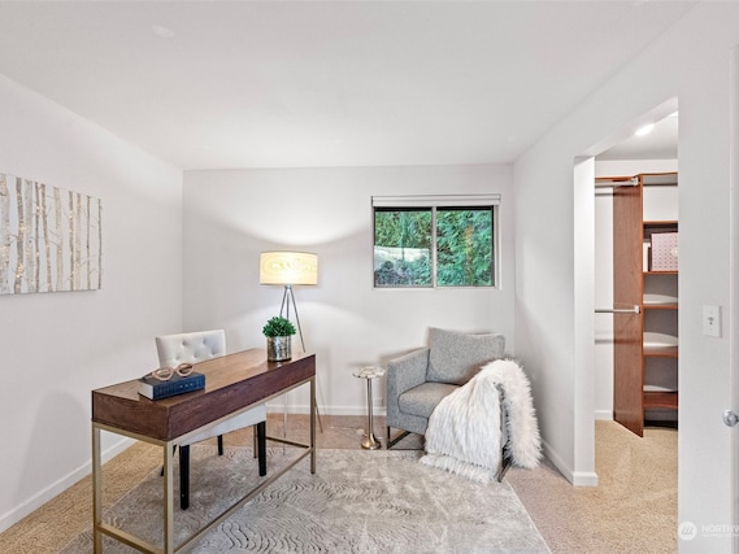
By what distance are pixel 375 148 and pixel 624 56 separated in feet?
5.64

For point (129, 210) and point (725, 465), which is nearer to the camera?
point (725, 465)

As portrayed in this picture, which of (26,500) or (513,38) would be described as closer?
(513,38)

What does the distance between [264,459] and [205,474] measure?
44 cm

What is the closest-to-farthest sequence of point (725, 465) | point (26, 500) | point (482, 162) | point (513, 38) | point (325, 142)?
point (725, 465) → point (513, 38) → point (26, 500) → point (325, 142) → point (482, 162)

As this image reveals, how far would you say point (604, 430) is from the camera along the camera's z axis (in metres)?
3.22

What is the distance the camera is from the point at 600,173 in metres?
3.39

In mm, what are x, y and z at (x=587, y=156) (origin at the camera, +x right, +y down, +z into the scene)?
(1389, -771, 2359)

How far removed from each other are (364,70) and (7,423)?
8.81 ft

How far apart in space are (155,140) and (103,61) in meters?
1.12

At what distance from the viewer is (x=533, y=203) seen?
3.05 meters

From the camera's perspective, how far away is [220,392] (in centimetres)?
172

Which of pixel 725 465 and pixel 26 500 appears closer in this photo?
pixel 725 465

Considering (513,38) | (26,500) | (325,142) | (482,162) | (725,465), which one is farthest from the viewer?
(482,162)

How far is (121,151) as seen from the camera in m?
2.78

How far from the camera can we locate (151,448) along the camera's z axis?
2868 millimetres

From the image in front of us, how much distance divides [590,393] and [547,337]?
50cm

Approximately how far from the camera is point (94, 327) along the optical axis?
2.50 meters

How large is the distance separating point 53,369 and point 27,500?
72cm

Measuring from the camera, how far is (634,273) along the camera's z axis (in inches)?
122

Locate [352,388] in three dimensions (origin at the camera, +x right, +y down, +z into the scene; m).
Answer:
(-0.17, 1.10, 3.58)

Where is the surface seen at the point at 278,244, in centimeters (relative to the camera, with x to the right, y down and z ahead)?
(-92, -33, 361)

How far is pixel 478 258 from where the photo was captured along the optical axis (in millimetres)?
3687
